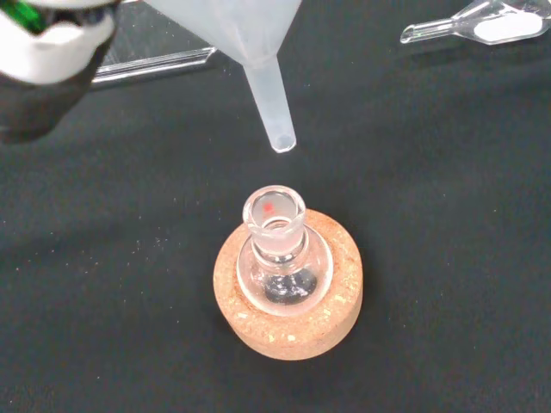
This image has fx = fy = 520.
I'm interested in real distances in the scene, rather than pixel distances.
A straight line from the spot at (428, 317) to the spot at (477, 86) would be 170 millimetres long.
The spot at (58, 129) lies at roughly 393 millimetres from the camera.
In camera coordinates, the spot at (428, 317) has a depth of 284 millimetres.
The distance from the spot at (58, 129) to the spot at (181, 130) is 94 millimetres.
The spot at (11, 277) lies at a distance from the spot at (67, 119) of about 129 millimetres.
